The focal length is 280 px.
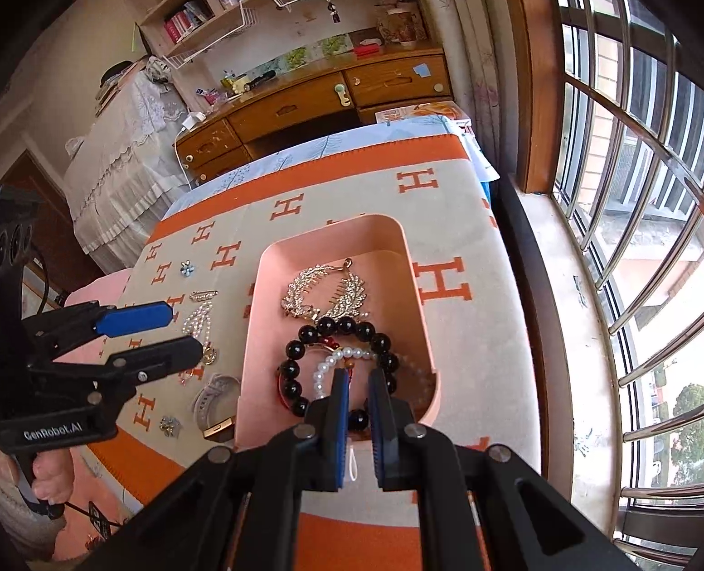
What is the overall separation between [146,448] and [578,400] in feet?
2.364

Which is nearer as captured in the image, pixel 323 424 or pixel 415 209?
pixel 323 424

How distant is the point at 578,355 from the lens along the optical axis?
426 mm

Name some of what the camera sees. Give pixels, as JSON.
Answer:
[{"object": "black bead bracelet", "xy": [338, 330]}]

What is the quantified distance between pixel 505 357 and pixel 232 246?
349 mm

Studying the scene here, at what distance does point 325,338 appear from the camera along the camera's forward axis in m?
0.212

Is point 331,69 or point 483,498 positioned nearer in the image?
point 483,498

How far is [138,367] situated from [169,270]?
1.219 feet

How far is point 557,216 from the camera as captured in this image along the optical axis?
2.061 feet

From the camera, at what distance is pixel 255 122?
916mm

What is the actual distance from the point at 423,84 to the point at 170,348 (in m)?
0.986

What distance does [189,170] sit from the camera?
1084mm

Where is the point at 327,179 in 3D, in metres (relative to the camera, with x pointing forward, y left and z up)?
(0.373, 0.035, 0.151)

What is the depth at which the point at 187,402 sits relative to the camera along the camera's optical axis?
0.236 metres

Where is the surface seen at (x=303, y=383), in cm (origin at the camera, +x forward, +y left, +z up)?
(20.1, 3.7, -7.5)

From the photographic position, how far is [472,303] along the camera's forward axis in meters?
0.204

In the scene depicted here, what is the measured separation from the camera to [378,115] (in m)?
0.710

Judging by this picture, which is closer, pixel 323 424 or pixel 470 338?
pixel 323 424
